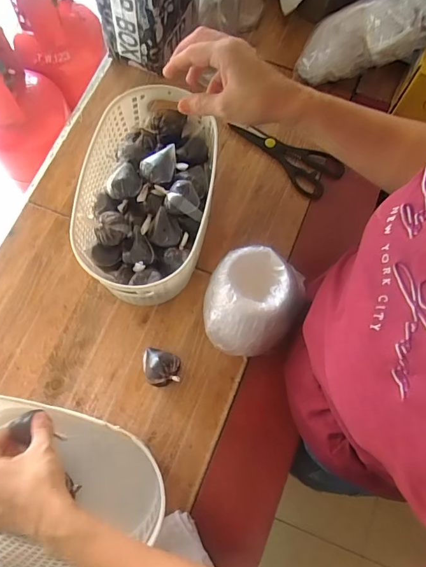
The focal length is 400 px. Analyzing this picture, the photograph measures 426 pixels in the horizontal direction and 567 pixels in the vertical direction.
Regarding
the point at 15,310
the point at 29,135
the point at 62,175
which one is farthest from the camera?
the point at 29,135

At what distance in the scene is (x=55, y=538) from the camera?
0.315m

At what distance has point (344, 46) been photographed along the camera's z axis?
25.74 inches

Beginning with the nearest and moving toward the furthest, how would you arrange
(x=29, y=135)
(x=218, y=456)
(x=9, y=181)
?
(x=218, y=456)
(x=29, y=135)
(x=9, y=181)

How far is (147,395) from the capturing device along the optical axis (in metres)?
0.524

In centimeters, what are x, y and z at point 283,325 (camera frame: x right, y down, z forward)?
(8.3, 5.2, 47.6)

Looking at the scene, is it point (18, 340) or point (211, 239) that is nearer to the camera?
point (18, 340)

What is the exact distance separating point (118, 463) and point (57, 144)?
495 mm

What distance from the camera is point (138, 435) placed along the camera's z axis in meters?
0.505

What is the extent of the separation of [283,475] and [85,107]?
644mm

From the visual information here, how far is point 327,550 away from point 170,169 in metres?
1.505

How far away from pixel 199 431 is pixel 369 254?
32.5 cm

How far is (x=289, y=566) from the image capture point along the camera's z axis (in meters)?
1.375

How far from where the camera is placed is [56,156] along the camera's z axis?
64.1 centimetres

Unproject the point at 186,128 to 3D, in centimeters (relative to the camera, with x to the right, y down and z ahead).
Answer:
(-3.8, -21.2, 57.4)

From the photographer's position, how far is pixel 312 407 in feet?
1.471

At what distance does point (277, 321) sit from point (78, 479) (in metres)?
0.303

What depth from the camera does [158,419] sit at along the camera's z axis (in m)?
0.514

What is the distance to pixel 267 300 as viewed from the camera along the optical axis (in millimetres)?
474

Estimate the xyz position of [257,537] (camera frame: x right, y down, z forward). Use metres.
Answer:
(0.054, 0.312, 0.468)

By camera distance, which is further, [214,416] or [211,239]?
[211,239]

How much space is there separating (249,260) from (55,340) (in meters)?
0.287

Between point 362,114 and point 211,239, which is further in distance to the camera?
point 211,239
